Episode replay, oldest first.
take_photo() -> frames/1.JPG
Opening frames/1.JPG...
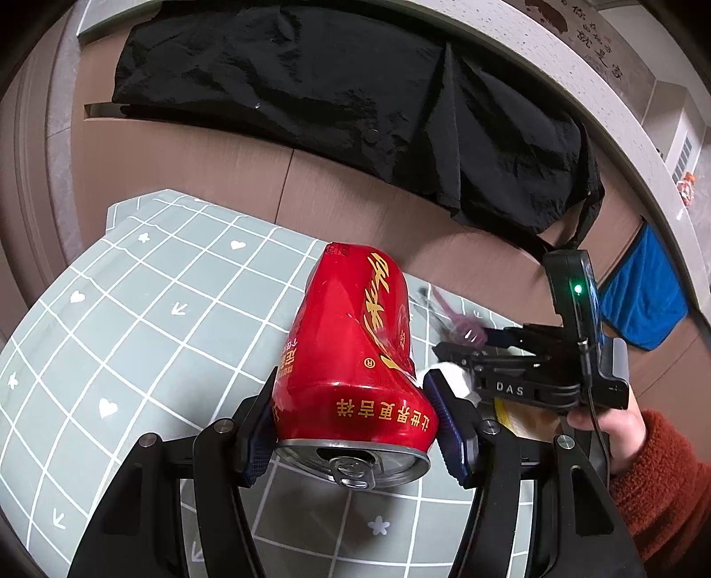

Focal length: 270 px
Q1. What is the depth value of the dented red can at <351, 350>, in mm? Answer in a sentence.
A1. The dented red can at <351, 350> has a depth from the camera of 84 millimetres.

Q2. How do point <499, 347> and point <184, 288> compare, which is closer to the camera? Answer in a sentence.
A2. Out of point <499, 347> and point <184, 288>, closest to the camera is point <184, 288>.

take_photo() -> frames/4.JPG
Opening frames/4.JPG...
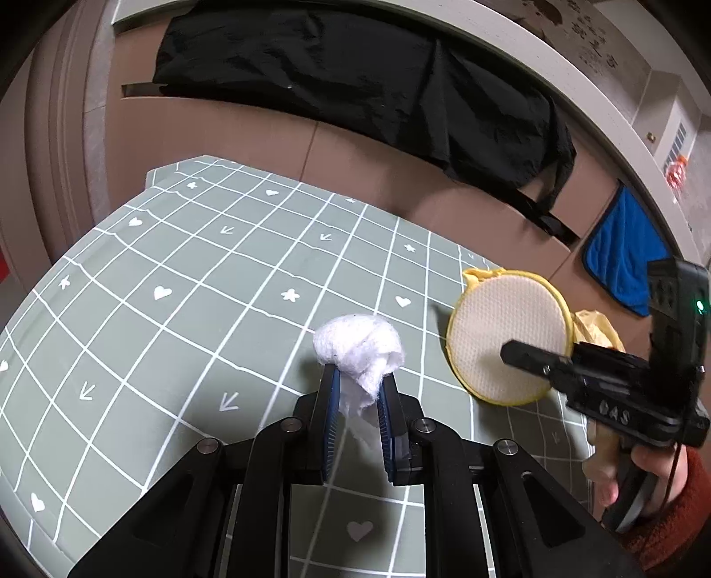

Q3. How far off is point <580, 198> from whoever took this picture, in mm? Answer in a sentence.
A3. In this image, the depth of point <580, 198> is roughly 287 millimetres.

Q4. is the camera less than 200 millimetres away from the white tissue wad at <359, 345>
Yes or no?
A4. Yes.

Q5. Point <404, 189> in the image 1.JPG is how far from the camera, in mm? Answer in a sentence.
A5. From where the picture was taken, point <404, 189> in the image 1.JPG is about 268 millimetres away.

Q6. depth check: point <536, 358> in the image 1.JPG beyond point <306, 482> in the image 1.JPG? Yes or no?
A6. Yes.

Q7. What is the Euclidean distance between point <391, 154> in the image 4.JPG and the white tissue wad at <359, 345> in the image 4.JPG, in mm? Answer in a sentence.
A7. The 3D distance between point <391, 154> in the image 4.JPG and the white tissue wad at <359, 345> in the image 4.JPG comes to 305 millimetres.

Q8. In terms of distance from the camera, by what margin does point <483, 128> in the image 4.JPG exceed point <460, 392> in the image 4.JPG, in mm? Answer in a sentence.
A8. The depth of point <483, 128> in the image 4.JPG minus the depth of point <460, 392> in the image 4.JPG comes out to 62 millimetres.

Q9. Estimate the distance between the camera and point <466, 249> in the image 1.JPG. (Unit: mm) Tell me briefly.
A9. Point <466, 249> in the image 1.JPG sits 296 millimetres from the camera.

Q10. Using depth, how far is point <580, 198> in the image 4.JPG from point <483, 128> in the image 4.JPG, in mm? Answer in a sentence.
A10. Measured point to point, point <580, 198> in the image 4.JPG and point <483, 128> in the image 4.JPG are 191 millimetres apart.

